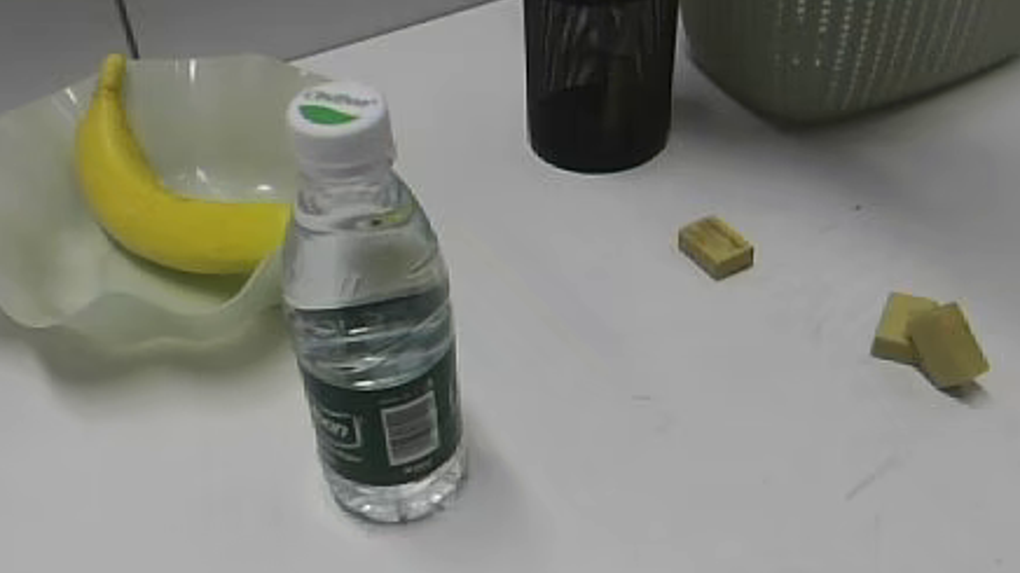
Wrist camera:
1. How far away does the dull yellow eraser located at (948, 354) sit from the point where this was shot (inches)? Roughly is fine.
19 in
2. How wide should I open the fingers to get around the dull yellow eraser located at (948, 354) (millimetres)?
24 mm
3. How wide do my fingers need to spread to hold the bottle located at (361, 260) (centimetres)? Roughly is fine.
5 cm
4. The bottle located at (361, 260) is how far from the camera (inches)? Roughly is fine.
15 in
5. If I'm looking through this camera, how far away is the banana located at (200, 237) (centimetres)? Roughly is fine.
53 cm
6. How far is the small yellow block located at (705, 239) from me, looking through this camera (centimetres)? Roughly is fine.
55 cm
